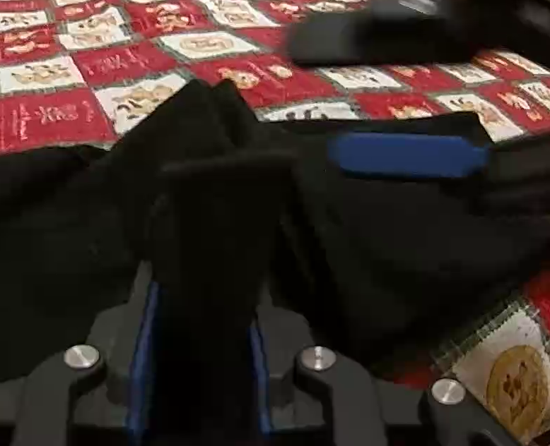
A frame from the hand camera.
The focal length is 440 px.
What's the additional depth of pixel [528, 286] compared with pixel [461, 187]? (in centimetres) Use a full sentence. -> Pixel [528, 286] sits deeper in the scene than pixel [461, 187], by 6.7 cm.
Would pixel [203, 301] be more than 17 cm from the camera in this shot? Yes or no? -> No.
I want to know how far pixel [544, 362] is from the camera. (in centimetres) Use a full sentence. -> Measured from the camera, pixel [544, 362] is 20.0 cm away.
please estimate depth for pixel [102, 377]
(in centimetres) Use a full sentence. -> The camera's distance to pixel [102, 377] comes out to 7.5 cm.
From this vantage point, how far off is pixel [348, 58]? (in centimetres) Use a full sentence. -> The range from the camera to pixel [348, 58] is 10.2 cm.
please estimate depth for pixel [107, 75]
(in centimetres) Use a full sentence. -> The camera sees pixel [107, 75] at a depth of 33.0 cm.
